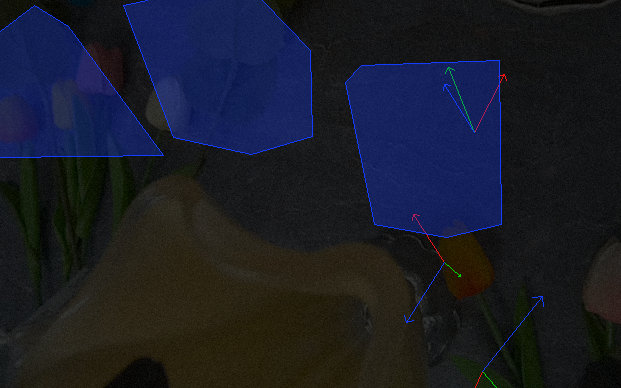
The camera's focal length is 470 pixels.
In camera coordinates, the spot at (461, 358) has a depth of 11.9 inches.
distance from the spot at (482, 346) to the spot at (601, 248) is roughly 4.0 inches
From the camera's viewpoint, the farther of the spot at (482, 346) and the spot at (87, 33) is the spot at (87, 33).
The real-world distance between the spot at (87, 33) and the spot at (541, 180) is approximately 17.6 inches.
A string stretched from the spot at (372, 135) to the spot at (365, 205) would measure 2.0 inches.
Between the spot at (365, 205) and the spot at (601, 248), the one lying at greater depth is the spot at (365, 205).
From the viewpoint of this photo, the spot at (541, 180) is 12.0 inches away.
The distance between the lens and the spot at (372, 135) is 14.0 inches.
